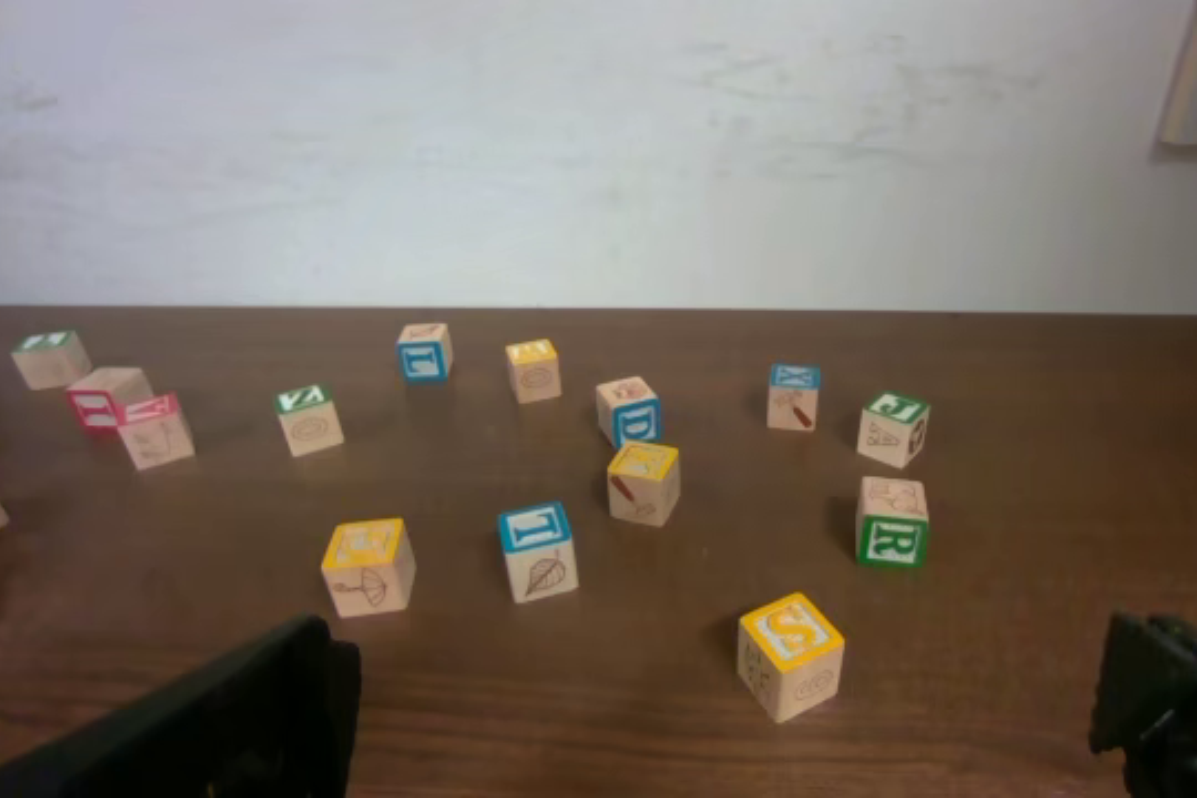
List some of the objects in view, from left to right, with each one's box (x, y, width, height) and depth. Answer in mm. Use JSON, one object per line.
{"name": "wooden alphabet block", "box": [13, 330, 78, 60], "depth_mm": 504}
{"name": "wooden alphabet block", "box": [66, 368, 87, 62], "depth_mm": 450}
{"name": "wooden alphabet block", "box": [117, 392, 78, 78], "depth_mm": 422}
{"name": "wooden alphabet block", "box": [275, 386, 69, 71], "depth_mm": 431}
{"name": "wooden alphabet block", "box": [321, 519, 96, 99], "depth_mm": 308}
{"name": "wooden alphabet block", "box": [397, 324, 55, 59], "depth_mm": 502}
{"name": "wooden alphabet block", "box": [499, 503, 80, 100], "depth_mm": 317}
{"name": "wooden alphabet block", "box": [505, 339, 56, 64], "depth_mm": 477}
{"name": "wooden alphabet block", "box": [596, 377, 67, 73], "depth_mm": 424}
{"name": "wooden alphabet block", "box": [607, 441, 74, 87], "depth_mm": 361}
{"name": "wooden alphabet block", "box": [736, 592, 109, 131], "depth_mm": 262}
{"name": "wooden alphabet block", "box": [767, 364, 53, 68], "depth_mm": 441}
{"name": "wooden alphabet block", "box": [856, 477, 73, 90], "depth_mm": 333}
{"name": "wooden alphabet block", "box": [858, 392, 71, 76], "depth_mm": 405}

